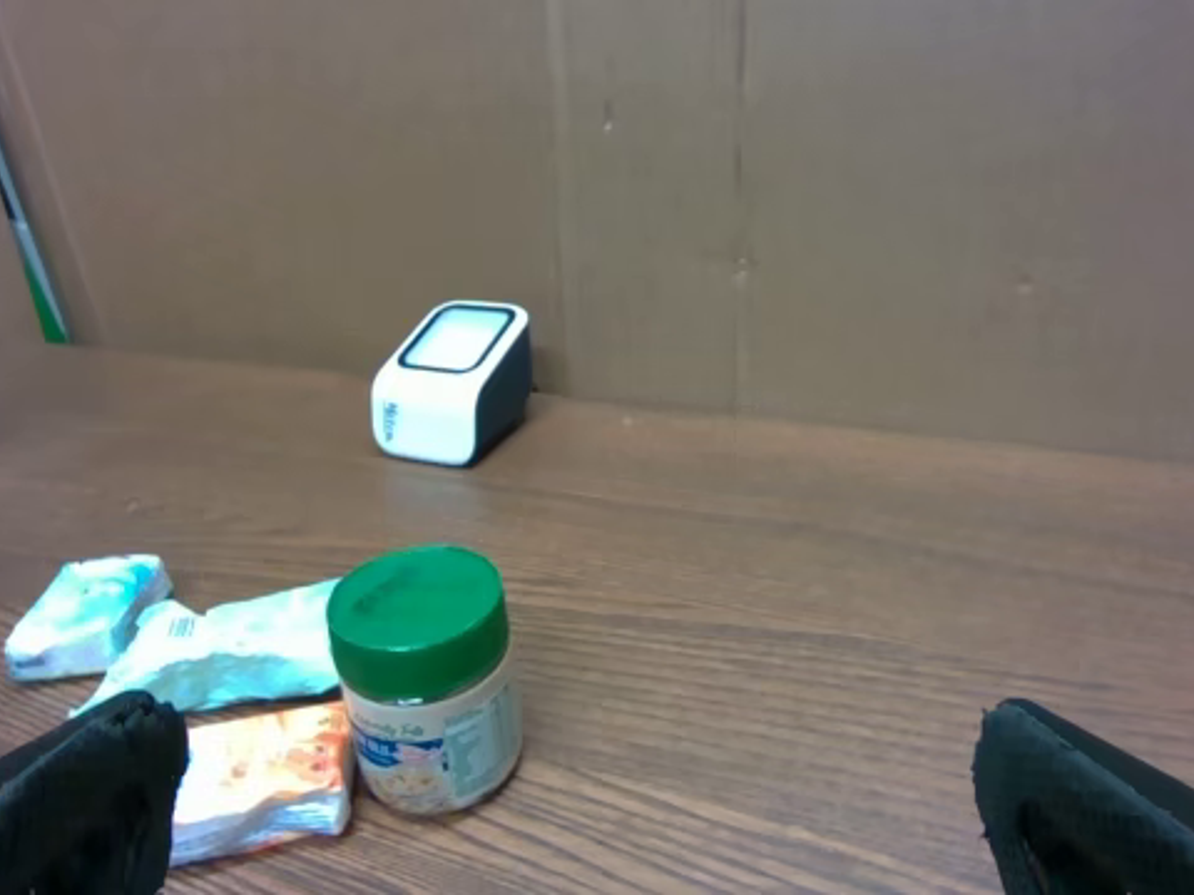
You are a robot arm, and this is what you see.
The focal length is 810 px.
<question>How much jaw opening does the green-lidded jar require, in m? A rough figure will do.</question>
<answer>about 0.06 m</answer>
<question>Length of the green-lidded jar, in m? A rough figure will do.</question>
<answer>about 0.10 m</answer>
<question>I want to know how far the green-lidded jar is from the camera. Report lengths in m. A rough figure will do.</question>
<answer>about 0.29 m</answer>
